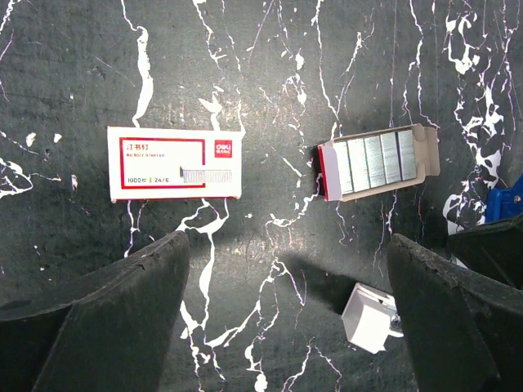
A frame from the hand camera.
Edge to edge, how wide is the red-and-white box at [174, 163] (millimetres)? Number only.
37
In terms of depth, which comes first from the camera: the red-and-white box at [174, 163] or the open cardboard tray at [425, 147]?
red-and-white box
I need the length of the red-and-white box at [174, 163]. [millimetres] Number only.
68
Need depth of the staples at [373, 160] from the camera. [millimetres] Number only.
242
